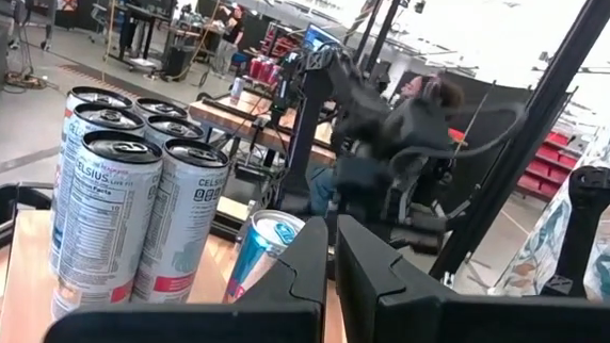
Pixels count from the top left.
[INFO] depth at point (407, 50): 490 centimetres.
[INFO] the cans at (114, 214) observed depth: 23 centimetres.
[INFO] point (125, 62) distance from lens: 528 centimetres.
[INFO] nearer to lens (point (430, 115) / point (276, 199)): Point (430, 115).
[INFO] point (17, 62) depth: 380 centimetres.
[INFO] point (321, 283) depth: 6 centimetres.
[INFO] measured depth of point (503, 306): 4 centimetres.
